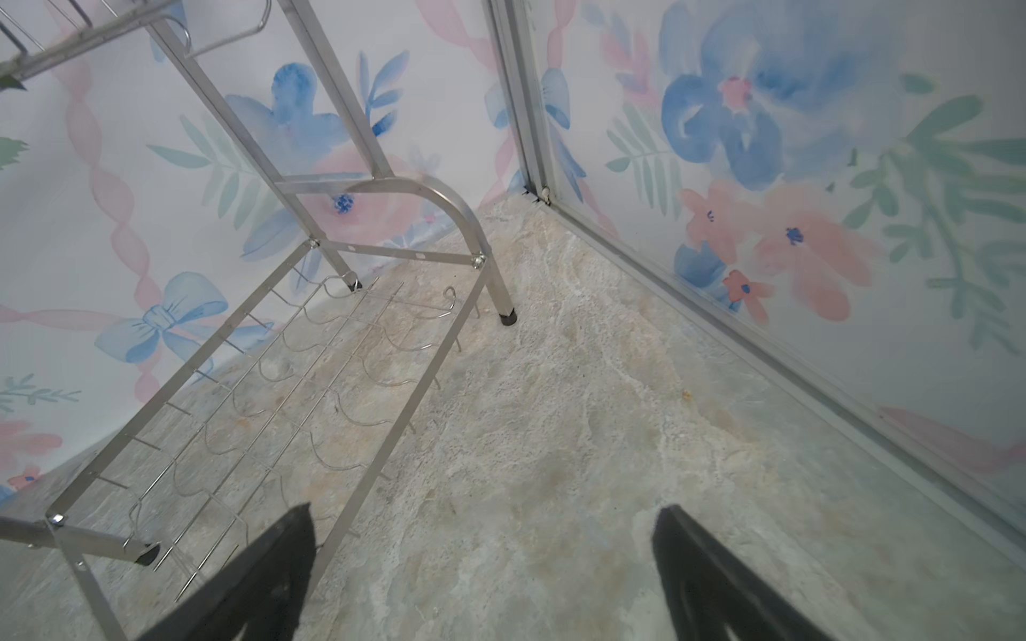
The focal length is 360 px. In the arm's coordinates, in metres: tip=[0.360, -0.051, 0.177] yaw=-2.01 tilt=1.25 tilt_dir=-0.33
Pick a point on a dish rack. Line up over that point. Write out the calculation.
Dish rack: at (310, 389)
Going straight down, the gripper lands at: (570, 613)
Gap right in the image ≈ -0.245 m
Gap up in the image ≈ 0.192 m
Image right, in the arm's axes = (cos(yaw), sin(yaw)) = (cos(-2.01), sin(-2.01)) = (-0.425, -0.905)
Image up, in the arm's axes = (-sin(yaw), cos(yaw)) = (0.905, -0.425)
Move = gap right × image right + gap up × image up = -0.245 × (-0.425, -0.905) + 0.192 × (0.905, -0.425) = (0.278, 0.140) m
Target = tip + move = (0.360, -0.051) + (0.278, 0.140) = (0.638, 0.089) m
Distance to move = √(0.278² + 0.140²) = 0.311 m
Lined up before moving (within 0.02 m)? 0.311 ≥ 0.02, so no
